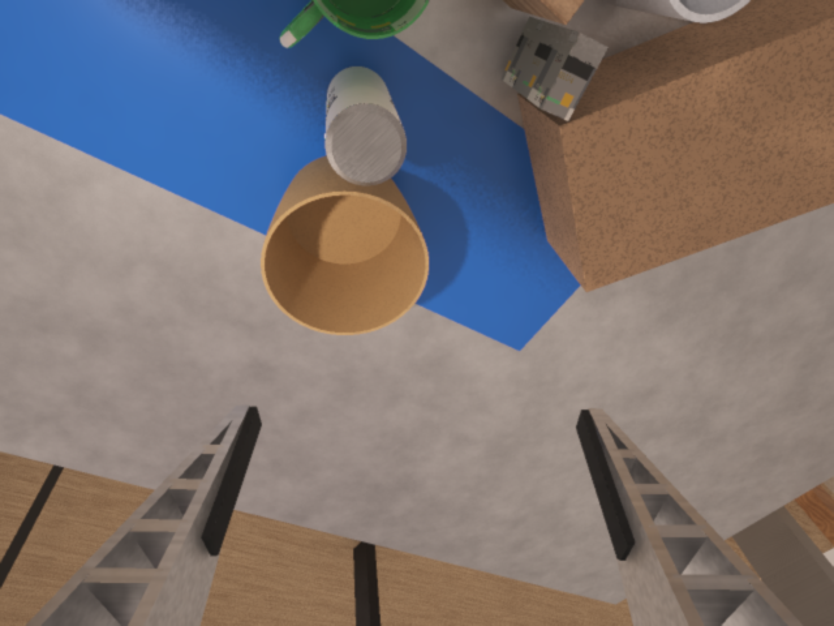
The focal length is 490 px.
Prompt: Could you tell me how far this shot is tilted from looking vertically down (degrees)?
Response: About 37 degrees.

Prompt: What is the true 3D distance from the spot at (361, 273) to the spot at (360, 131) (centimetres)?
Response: About 20 cm.

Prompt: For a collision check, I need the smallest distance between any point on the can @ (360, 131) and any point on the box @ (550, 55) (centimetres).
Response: About 10 cm.

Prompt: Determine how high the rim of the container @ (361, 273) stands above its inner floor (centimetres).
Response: About 10 cm.

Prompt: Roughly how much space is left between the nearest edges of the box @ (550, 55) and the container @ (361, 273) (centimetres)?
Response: About 12 cm.

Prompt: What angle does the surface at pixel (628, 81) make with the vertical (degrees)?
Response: About 0 degrees.

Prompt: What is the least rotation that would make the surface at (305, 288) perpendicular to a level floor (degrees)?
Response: About 5 degrees.

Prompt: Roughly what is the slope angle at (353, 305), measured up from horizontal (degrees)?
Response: About 86 degrees.

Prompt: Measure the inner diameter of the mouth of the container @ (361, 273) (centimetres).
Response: About 13 cm.

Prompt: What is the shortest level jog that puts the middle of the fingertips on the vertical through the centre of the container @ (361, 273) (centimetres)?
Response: About 12 cm.

